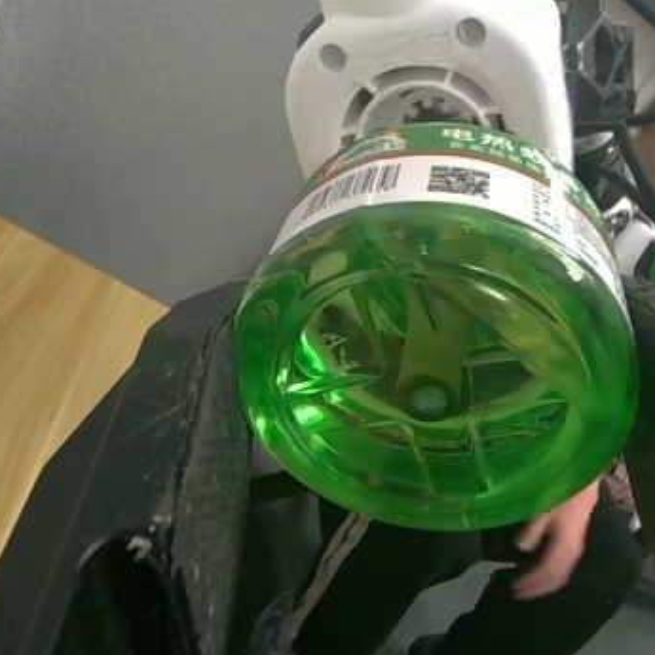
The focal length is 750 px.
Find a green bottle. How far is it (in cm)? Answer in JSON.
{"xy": [437, 367], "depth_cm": 8.8}
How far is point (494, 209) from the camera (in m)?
0.08
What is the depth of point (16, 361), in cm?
45.3
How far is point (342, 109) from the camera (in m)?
0.15
